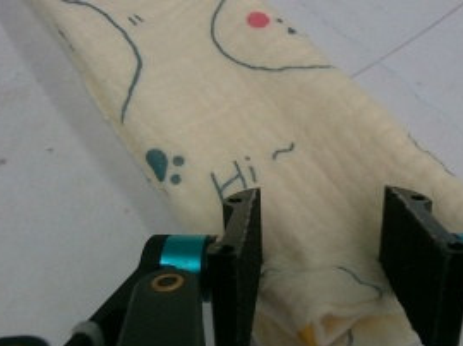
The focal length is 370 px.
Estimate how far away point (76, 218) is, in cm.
12.4
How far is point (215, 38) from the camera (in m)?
0.142
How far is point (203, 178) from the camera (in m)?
0.108
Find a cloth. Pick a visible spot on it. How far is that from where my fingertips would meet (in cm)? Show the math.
Where the fingertips would meet: at (313, 226), depth ≈ 11.2 cm
Cloth: at (237, 115), depth ≈ 12.3 cm
Ahead = object depth - fingertip depth = 12.3 - 11.2 = 1.1 cm
Right of the fingertips ≈ -2.4 cm
Down from the fingertips ≈ -3.6 cm
Straight-line distance = sqrt(ahead^2 + right^2 + down^2) = sqrt(1.1^2 + (-2.4)^2 + (-3.6)^2) = 4.5 cm
